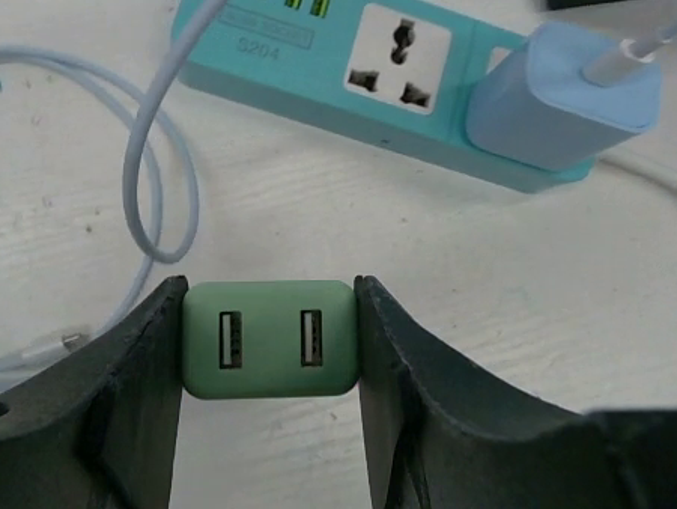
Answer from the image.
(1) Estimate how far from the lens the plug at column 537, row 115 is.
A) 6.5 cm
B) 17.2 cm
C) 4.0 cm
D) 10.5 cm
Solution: B
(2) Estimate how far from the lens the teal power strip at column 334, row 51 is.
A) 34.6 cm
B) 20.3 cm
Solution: B
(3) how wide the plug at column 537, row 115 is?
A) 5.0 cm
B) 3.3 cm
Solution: A
